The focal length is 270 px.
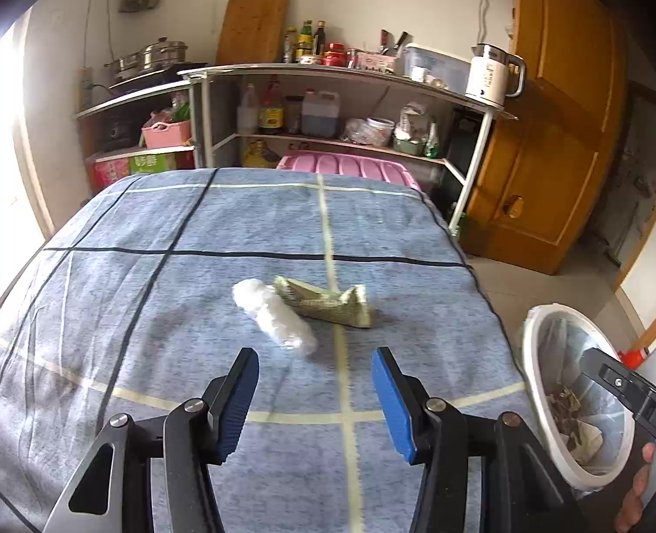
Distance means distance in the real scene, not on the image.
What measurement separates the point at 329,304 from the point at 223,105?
3.617 ft

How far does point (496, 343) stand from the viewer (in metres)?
0.199

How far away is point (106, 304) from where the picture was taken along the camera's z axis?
7.14 inches

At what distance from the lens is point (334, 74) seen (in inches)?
29.49

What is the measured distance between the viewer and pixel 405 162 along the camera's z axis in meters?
1.224

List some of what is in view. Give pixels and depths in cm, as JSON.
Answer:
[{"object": "flattened greenish carton", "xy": [329, 303], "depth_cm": 19.8}, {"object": "white crumpled wrapper", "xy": [275, 315], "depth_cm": 17.6}, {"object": "table", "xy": [103, 327], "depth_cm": 16.3}]

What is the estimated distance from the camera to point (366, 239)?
11.42 inches

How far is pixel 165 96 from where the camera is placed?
0.795m

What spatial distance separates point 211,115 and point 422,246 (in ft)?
3.090

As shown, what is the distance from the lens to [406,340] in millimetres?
197

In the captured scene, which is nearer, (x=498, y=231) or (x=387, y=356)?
(x=387, y=356)

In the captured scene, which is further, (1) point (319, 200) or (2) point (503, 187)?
(2) point (503, 187)

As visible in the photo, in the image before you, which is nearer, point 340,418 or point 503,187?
point 340,418

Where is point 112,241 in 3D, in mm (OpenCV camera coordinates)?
(-261, -36, 248)

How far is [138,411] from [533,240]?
1597 mm

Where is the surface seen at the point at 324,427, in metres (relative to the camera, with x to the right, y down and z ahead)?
(-0.001, 0.097, 0.141)

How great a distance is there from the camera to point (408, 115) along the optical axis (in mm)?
936

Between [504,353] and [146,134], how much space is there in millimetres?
1219
